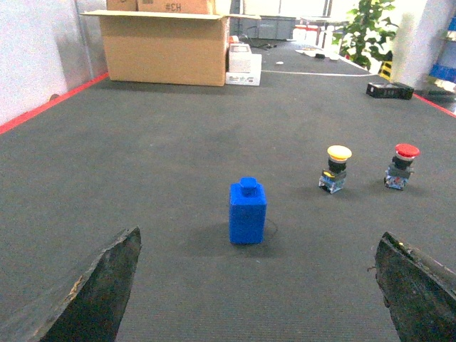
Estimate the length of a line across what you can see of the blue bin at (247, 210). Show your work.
Real span ≈ 4.6 cm
Endpoints: (229, 210), (265, 211)
Span in pixels = √((265 − 229)² + (211 − 210)²) = 36 px
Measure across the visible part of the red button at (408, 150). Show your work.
Real span ≈ 3.9 cm
Endpoints: (396, 148), (419, 153)
Span in pixels = √((419 − 396)² + (153 − 148)²) = 24 px
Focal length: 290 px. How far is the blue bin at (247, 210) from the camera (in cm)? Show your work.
Distance = focal length × real span / span in pixels = 290 × 4.6 / 36 = 37.1 cm
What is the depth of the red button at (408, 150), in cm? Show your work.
Distance = focal length × real span / span in pixels = 290 × 3.9 / 24 = 47.1 cm
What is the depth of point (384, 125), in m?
0.85
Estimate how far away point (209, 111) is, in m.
0.89
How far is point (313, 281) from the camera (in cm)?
35.7
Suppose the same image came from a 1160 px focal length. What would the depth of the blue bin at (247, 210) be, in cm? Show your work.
Distance = focal length × real span / span in pixels = 1160 × 4.6 / 36 = 148.2 cm
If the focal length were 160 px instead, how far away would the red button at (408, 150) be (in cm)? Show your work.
Distance = focal length × real span / span in pixels = 160 × 3.9 / 24 = 26.0 cm
